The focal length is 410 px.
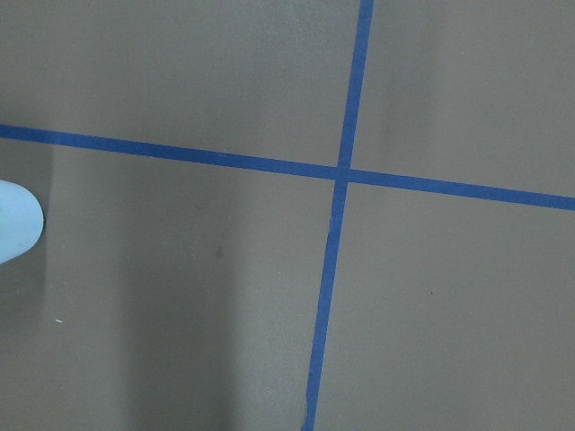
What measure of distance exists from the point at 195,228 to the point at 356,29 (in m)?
0.197

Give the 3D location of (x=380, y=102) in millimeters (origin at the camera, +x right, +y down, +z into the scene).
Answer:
(71, -86, 320)

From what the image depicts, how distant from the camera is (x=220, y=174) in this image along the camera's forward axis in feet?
1.057

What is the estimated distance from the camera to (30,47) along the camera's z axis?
0.313 m

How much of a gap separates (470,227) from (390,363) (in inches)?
4.97

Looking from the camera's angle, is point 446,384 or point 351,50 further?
point 446,384

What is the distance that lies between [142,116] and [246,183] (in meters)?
0.095

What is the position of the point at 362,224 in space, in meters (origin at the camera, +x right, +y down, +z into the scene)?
(0.059, 0.008, 0.326)

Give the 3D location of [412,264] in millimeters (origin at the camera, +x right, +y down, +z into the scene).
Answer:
(99, 40, 329)

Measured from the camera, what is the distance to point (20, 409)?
334 mm

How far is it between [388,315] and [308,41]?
22.3 cm

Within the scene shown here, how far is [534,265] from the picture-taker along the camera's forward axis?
1.084 ft

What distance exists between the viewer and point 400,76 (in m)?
0.318

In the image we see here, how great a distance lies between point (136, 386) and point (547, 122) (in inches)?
15.24

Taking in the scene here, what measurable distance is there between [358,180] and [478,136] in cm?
10.0

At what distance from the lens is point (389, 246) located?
0.328m

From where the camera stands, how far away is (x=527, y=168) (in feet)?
1.065

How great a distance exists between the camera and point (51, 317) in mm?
328

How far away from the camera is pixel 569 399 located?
1.113ft

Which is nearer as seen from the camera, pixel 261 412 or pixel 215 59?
pixel 215 59

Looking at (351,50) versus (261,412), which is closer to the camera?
(351,50)
